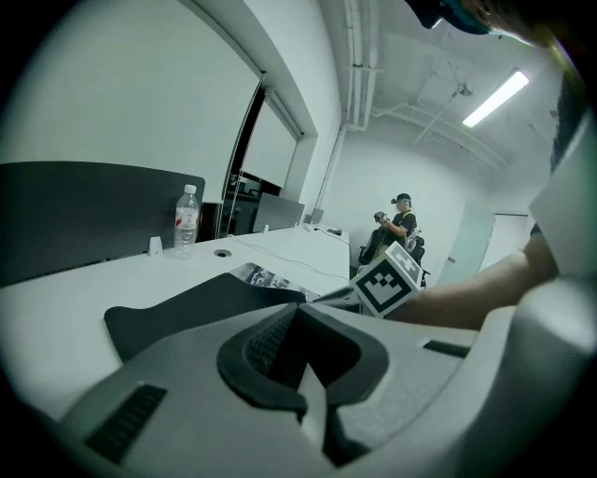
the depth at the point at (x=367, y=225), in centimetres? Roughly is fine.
260 centimetres
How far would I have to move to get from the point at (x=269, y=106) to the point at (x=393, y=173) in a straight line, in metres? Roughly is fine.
2.56 metres
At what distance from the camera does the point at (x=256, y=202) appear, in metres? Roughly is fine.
1.20 metres
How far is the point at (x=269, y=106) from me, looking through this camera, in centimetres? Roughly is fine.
82 centimetres
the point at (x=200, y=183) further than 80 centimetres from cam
No
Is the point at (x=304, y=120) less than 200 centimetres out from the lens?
Yes
